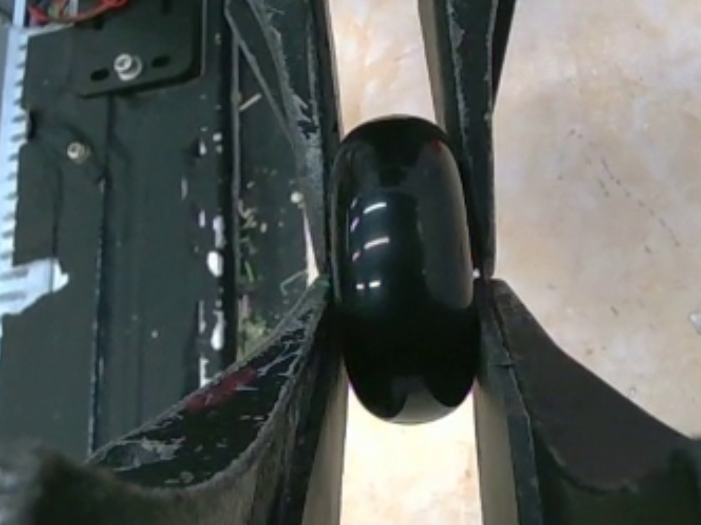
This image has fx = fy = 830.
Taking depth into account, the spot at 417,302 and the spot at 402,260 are 0.6 centimetres apart.
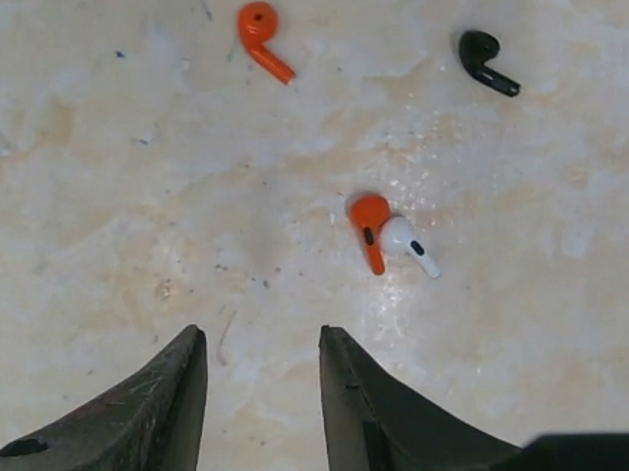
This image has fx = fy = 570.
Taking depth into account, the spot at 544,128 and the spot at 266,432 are 17.7 centimetres apart.
